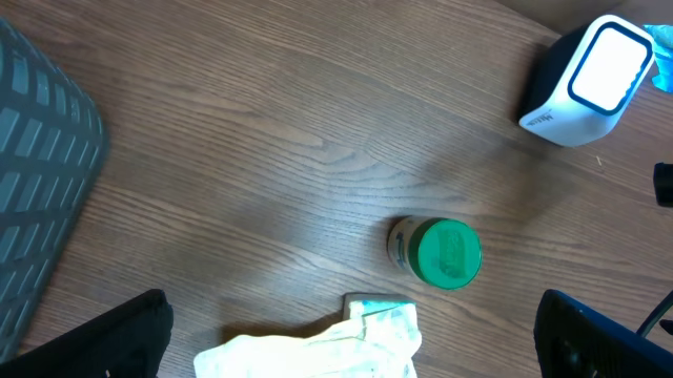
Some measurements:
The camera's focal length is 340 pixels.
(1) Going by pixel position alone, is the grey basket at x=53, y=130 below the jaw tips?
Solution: no
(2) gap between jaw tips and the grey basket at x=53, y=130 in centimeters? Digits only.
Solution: 23.7
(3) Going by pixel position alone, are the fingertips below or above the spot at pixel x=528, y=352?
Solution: above
